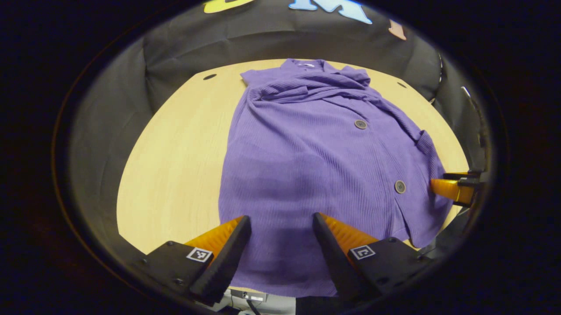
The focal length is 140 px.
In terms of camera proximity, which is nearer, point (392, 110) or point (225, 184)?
point (225, 184)

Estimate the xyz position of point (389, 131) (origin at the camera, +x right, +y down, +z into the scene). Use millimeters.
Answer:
(206, -64, 198)

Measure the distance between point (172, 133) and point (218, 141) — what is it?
14.2cm

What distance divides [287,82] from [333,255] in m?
0.292

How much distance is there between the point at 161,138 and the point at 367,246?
0.395 meters

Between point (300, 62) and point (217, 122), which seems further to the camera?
point (300, 62)

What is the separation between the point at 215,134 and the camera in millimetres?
223

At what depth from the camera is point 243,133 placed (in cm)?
20.5

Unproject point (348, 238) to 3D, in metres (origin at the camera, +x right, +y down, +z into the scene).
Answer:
(0.056, 0.071, 0.088)

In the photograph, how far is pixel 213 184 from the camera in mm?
174

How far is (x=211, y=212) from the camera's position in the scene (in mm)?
153

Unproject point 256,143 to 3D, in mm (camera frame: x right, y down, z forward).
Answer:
(-33, -28, 195)

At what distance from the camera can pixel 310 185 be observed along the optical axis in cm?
15.9

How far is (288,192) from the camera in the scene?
0.159m

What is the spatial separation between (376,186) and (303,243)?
124 mm

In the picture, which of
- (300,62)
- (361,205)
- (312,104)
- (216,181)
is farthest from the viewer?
(300,62)

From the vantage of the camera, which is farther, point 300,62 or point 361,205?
point 300,62

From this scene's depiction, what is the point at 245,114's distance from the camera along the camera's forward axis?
0.746 feet

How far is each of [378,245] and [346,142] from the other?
6.54 inches

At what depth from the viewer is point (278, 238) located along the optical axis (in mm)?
134

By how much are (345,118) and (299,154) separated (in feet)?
0.389

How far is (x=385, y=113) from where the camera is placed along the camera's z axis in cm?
22.2

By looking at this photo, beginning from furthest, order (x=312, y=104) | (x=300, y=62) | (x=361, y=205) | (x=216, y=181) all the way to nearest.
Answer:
(x=300, y=62) > (x=312, y=104) > (x=216, y=181) > (x=361, y=205)
